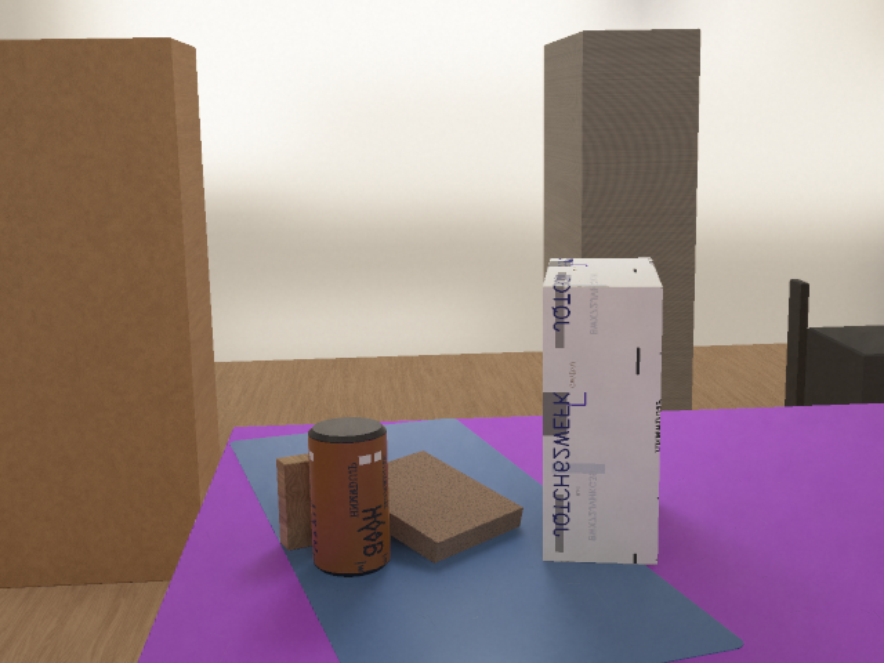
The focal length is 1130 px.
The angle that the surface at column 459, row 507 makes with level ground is 13 degrees.
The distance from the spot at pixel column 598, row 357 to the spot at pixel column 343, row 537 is 25.8 cm.
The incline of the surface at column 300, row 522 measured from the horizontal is 90 degrees.
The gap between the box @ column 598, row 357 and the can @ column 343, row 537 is 13.1 cm.
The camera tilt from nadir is 79 degrees.
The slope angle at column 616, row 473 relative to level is 90 degrees.
